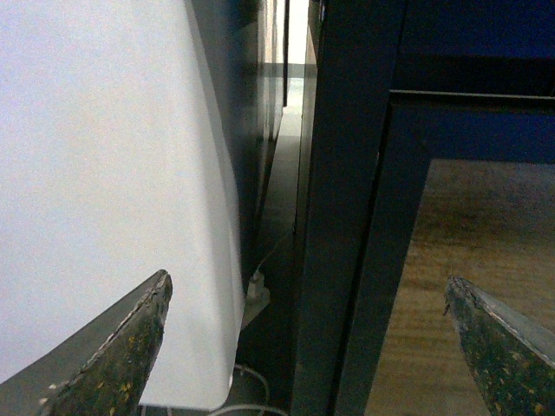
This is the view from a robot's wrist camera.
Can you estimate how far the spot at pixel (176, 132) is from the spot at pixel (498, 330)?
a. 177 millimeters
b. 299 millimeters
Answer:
a
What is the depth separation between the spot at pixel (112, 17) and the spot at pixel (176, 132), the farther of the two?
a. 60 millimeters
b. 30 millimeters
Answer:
b
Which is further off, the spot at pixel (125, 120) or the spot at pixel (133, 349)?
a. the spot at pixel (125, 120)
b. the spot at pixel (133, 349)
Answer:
a
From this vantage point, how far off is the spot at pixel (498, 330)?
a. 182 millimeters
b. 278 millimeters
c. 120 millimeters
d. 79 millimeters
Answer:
d
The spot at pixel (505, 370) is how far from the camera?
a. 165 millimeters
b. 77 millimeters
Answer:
b
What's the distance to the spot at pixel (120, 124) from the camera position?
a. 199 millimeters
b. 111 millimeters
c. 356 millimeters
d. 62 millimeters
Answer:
a
